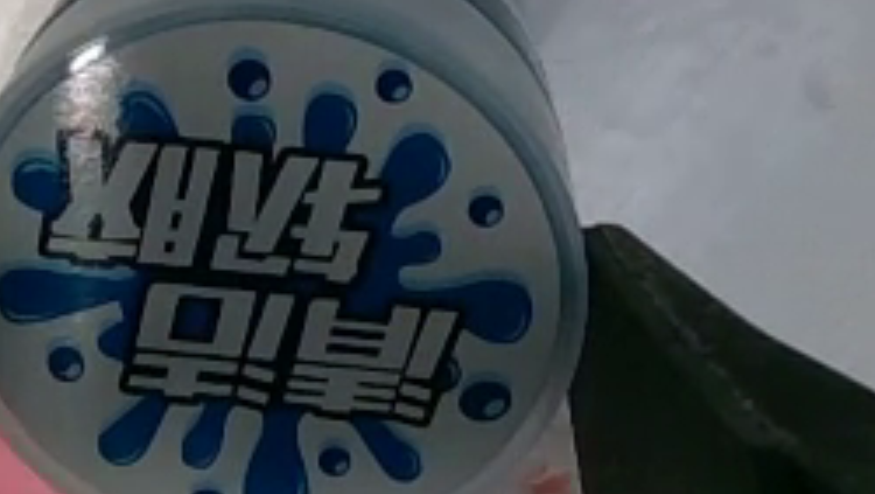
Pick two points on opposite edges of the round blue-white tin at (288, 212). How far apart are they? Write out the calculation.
True size ≈ 6.1 cm
Opposite edges: (43, 32), (554, 407)
Size in the image = √((554 - 43)² + (407 - 32)²) = 634 px
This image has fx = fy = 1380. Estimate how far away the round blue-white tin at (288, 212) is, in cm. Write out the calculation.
Distance = focal length × true size / size in the image = 1380 × 6.1 / 634 = 13.3 cm
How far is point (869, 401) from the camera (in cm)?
9.1
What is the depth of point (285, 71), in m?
0.124
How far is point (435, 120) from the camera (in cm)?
12.5
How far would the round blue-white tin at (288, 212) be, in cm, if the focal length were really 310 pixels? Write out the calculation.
Distance = focal length × true size / size in the image = 310 × 6.1 / 634 = 3.0 cm
